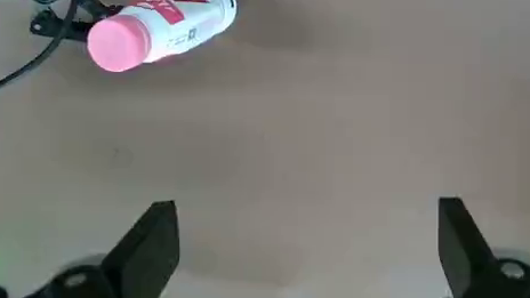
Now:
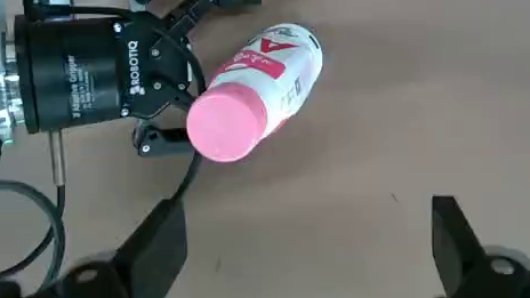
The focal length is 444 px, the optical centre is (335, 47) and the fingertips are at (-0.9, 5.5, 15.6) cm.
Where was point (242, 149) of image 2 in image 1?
[123, 66]
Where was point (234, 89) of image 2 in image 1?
[131, 22]
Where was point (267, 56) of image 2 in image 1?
[174, 5]
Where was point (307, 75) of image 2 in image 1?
[207, 26]
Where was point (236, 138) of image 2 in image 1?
[120, 57]
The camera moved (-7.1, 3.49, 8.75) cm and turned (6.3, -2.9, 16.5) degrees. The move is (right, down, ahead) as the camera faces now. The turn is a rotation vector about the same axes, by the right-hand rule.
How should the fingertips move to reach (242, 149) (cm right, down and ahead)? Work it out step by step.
In image 1: (123, 66)
Lens distortion: small
With the camera's turn undone = (123, 66) rotated by (-6.3, 2.9, -16.5) degrees = (167, 170)
Parallax in x = 167 − 242 = -75 px
Pixels from centre = 167 − 335 = -168 px
Depth = (focal length × move right − pixels from centre × move ahead) / parallax = (444 × (-7.1) − (-168) × 8.75) / (-75) = (-3152.4 − (-1470)) / (-75) = -1682.4 / (-75) = 22.4 cm
Right of the camera = (x − centre x) × depth / focal length = (242 − 335) × 22.4 / 444 = -4.7 cm
Down from the camera = (y − centre y) × depth / focal length = (149 − 47) × 22.4 / 444 = 5.1 cm
From the fingertips = (right, down, depth) − fingertips = (-4.7, 5.1, 22.4) − (-0.9, 5.5, 15.6) = (-3.8, -0.4, 6.8) cm
Would closing now pinch that exact spot? no
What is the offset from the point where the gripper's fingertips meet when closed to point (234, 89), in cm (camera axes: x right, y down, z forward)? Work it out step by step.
In image 1: (131, 22)
Lens distortion: small
With the camera's turn undone = (131, 22) rotated by (-6.3, 2.9, -16.5) degrees = (164, 125)
Parallax in x = 164 − 234 = -70 px
Pixels from centre = 164 − 335 = -171 px
Depth = (focal length × move right − pixels from centre × move ahead) / parallax = (444 × (-7.1) − (-171) × 8.75) / (-70) = (-3152.4 − (-1496.25)) / (-70) = -1656.15 / (-70) = 23.7 cm
Right of the camera = (x − centre x) × depth / focal length = (234 − 335) × 23.7 / 444 = -5.4 cm
Down from the camera = (y − centre y) × depth / focal length = (89 − 47) × 23.7 / 444 = 2.2 cm
From the fingertips = (right, down, depth) − fingertips = (-5.4, 2.2, 23.7) − (-0.9, 5.5, 15.6) = (-4.5, -3.3, 8.1) cm
Would closing now pinch that exact spot? no
